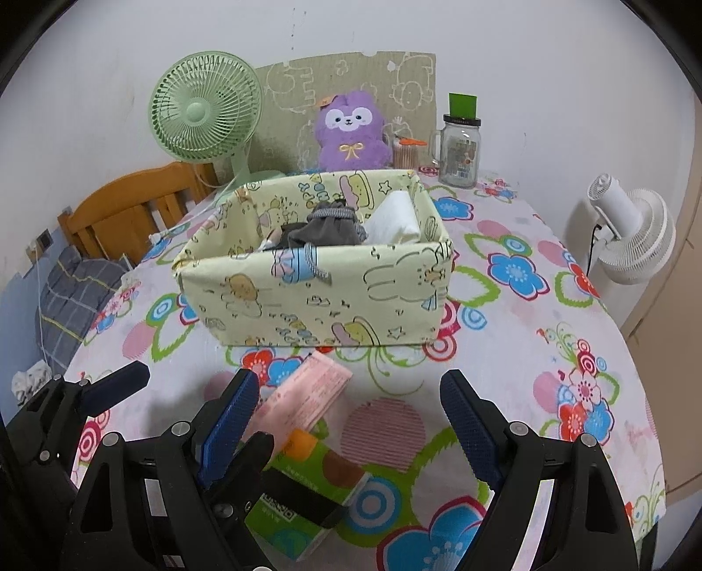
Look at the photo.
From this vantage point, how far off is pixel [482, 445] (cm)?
It's 6.9 cm away.
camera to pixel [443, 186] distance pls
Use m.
I'd say 0.466 m.
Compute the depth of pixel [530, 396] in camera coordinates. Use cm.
Estimated at 16.9 cm.
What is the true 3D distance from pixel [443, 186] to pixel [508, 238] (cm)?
I get 19.7 cm.
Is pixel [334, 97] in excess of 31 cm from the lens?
Yes
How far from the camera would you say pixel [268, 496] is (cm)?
Around 12.0 cm.
